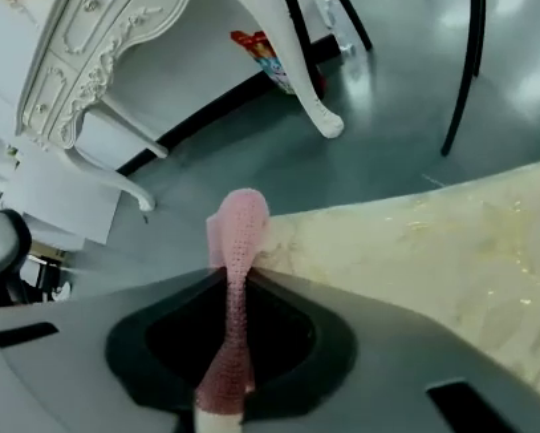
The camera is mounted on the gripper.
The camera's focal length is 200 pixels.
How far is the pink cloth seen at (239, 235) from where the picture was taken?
0.108 metres.
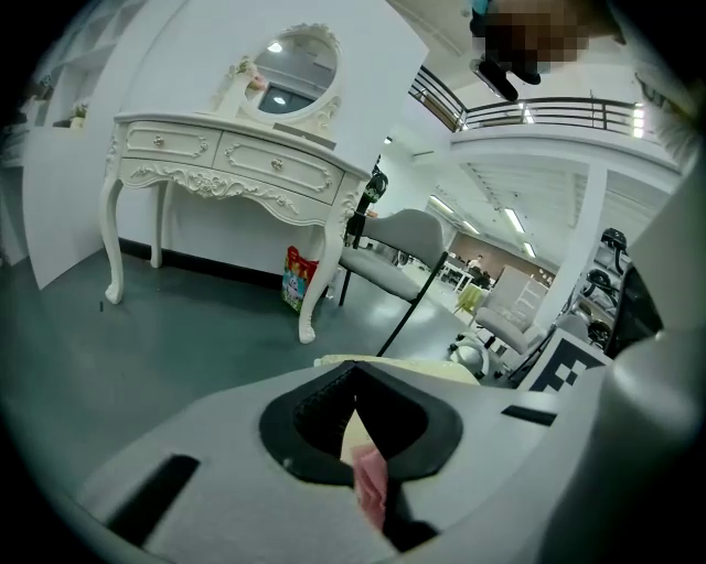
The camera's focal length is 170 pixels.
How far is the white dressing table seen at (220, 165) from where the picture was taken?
0.362 metres.
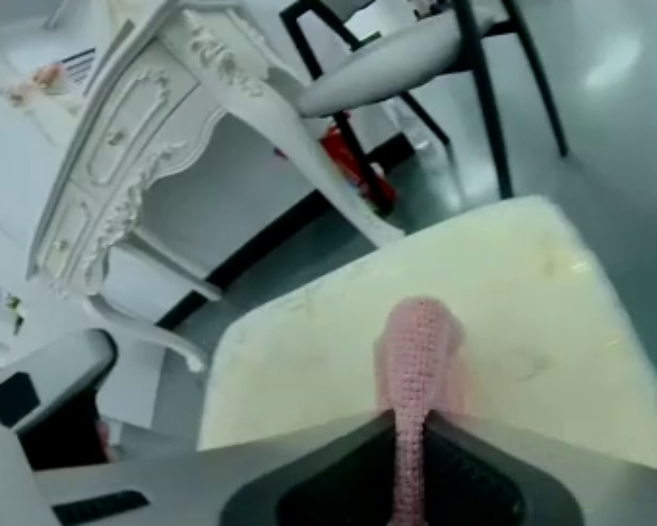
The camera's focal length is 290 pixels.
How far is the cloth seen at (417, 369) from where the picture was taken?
0.098 metres.
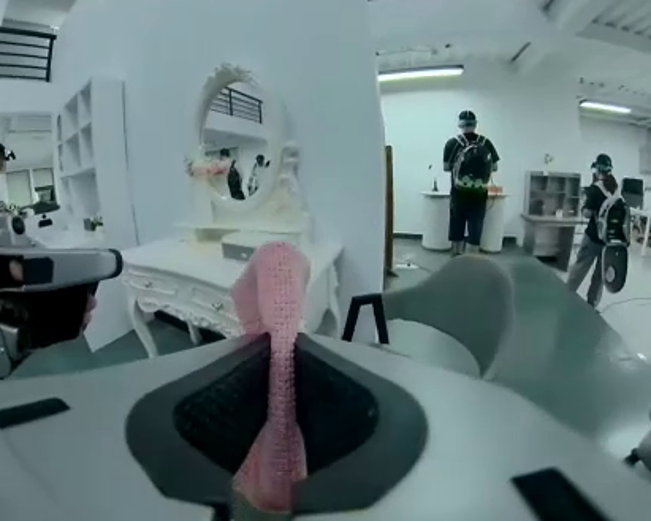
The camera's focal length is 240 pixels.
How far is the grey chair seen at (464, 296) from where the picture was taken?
0.699 metres.
